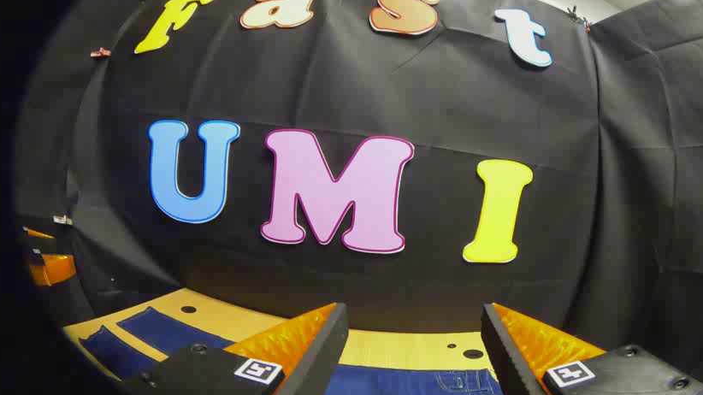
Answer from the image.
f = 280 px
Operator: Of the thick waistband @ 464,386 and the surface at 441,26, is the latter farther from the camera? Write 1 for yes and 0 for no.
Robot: 1
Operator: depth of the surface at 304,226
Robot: 0.654 m
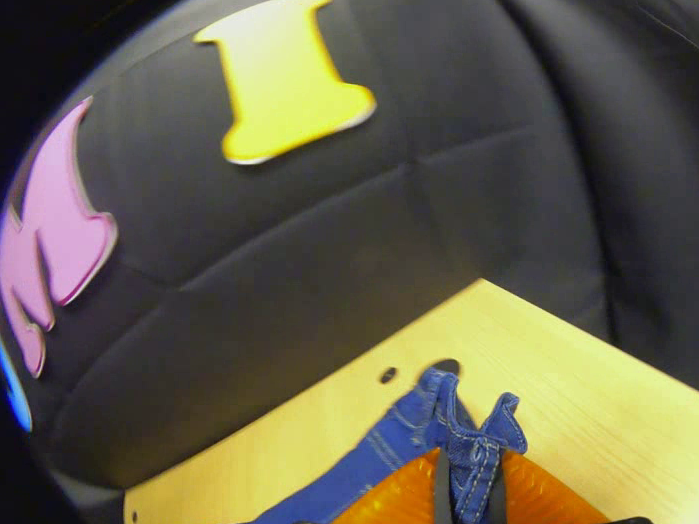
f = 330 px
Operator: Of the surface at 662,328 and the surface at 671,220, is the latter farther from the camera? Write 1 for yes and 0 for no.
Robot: 0
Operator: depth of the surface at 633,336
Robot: 0.373 m
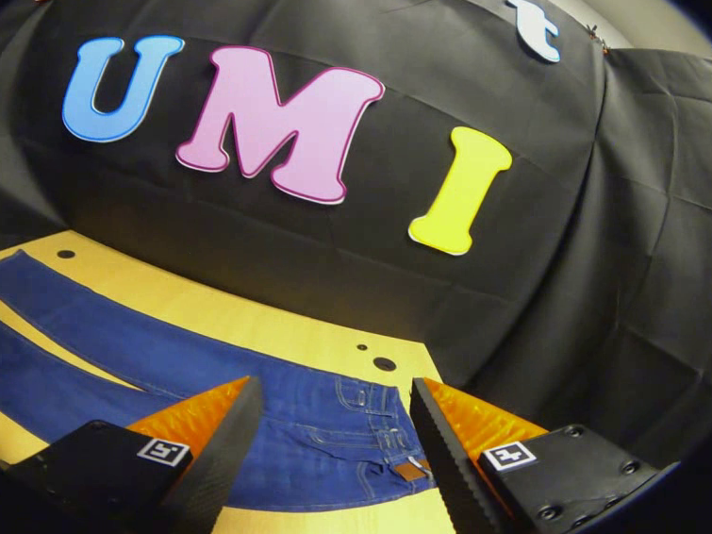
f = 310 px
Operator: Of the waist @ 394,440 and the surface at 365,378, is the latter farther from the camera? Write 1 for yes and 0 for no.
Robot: 1
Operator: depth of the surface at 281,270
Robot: 0.626 m
